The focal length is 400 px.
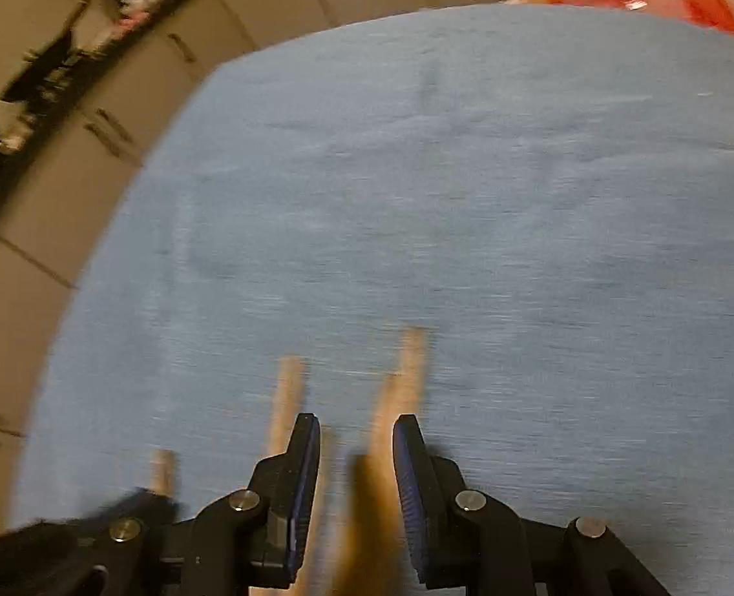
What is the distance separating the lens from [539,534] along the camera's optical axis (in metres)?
0.066

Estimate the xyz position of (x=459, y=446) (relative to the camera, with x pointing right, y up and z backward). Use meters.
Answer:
(0.034, -0.053, -0.132)

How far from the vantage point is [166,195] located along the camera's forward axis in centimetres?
29.5

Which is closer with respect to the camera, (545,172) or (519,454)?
(519,454)

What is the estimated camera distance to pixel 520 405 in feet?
0.432

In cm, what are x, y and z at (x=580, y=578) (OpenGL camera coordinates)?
(4.0, -5.0, -5.1)

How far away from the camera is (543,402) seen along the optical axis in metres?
0.129

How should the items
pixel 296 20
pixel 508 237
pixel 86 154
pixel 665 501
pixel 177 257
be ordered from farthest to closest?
1. pixel 296 20
2. pixel 86 154
3. pixel 177 257
4. pixel 508 237
5. pixel 665 501

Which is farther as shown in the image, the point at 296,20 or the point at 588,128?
the point at 296,20

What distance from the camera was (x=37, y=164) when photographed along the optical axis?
664 mm

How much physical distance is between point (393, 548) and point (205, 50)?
1.495 m

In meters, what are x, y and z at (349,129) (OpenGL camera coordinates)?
(-0.010, 0.111, -0.244)

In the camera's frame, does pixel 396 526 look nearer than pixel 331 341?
Yes

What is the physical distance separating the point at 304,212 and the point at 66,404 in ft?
0.730

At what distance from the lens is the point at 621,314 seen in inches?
5.23

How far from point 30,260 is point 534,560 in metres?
1.027

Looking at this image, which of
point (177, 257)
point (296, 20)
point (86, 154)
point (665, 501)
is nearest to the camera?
point (665, 501)

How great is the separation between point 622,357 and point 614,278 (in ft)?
0.112

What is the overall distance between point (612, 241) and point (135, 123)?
1.191 meters

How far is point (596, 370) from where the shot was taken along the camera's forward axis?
5.00 inches

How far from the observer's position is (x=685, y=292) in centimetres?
12.6

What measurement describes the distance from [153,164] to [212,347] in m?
0.262

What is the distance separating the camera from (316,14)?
3.810ft
